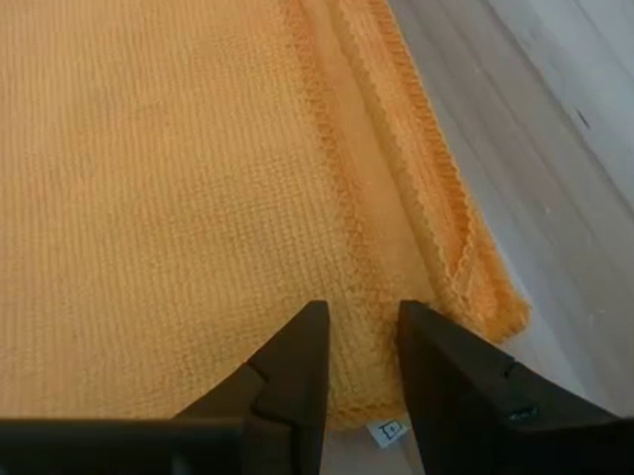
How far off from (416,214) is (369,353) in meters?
0.03

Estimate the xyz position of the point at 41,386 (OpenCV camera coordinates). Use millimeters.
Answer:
(-62, 34, 110)

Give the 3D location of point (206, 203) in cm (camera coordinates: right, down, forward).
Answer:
(-2.7, -0.8, 12.1)

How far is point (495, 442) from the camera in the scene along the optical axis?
61 millimetres

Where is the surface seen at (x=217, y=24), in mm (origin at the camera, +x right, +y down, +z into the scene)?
(-28, -60, 137)

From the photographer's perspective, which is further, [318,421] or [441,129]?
[441,129]

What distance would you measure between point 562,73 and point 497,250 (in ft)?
0.19

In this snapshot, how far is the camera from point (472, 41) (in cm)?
14.1

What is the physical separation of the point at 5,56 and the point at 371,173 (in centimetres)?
10.7

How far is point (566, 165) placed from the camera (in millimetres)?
129

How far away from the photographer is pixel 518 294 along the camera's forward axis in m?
0.12

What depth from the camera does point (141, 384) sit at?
0.11 m

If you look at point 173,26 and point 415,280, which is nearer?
point 415,280

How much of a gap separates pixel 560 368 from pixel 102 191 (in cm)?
11.9

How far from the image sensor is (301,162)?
0.12 metres

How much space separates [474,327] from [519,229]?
0.103 feet

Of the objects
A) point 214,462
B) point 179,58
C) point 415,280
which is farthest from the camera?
point 179,58

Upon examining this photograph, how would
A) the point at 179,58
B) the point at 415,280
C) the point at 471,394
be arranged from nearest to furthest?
the point at 471,394
the point at 415,280
the point at 179,58

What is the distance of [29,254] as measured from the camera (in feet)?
0.39

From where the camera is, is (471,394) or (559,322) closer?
(471,394)

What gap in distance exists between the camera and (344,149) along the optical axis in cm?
12.3

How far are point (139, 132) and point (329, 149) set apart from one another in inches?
1.95

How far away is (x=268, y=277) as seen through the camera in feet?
0.38
